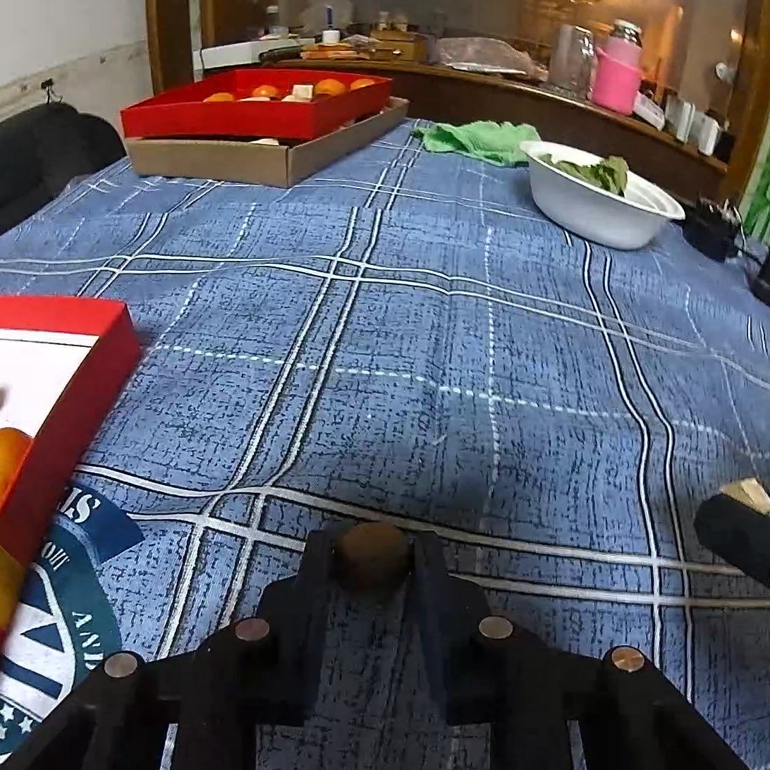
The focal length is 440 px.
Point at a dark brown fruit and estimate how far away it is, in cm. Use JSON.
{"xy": [373, 551], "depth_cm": 11.4}
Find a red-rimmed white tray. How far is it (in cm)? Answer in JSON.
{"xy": [56, 354], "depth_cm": 17.6}
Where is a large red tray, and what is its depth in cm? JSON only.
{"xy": [177, 112], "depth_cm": 30.4}
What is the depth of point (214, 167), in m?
0.32
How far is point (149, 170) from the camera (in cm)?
34.2
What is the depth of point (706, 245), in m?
0.32
